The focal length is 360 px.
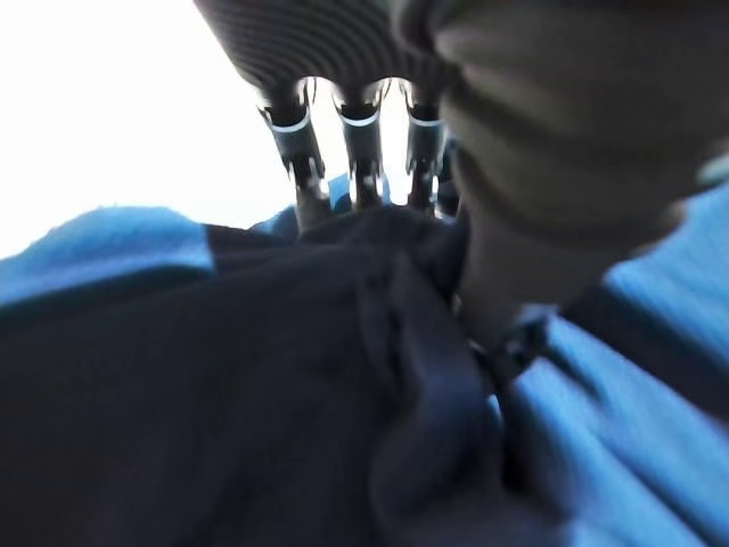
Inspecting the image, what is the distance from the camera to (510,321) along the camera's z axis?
92 millimetres

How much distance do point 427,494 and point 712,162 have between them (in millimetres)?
79

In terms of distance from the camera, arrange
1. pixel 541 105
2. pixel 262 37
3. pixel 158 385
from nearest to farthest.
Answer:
pixel 541 105 < pixel 262 37 < pixel 158 385

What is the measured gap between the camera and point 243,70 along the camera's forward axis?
79 mm

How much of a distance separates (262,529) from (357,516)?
21 millimetres

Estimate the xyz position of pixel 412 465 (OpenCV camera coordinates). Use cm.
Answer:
(0.9, 3.9, 8.1)

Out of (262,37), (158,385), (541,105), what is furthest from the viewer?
(158,385)

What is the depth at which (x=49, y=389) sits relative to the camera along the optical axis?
0.09 metres

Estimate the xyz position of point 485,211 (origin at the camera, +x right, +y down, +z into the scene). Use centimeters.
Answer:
(2.2, -1.6, 6.9)

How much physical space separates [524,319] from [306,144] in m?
0.09

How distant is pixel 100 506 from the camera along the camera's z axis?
0.266 feet

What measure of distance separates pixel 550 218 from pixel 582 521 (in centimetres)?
6.6

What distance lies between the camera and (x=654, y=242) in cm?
6.3

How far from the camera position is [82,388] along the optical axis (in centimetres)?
9.5

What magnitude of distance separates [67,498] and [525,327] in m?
0.12

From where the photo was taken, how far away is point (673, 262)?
0.326ft

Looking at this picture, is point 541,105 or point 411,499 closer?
point 541,105

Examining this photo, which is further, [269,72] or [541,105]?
[269,72]

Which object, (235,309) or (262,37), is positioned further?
(235,309)

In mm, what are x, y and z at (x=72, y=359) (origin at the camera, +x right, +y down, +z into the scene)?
(-83, 18, 99)

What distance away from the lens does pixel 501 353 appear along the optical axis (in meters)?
0.10

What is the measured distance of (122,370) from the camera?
99mm
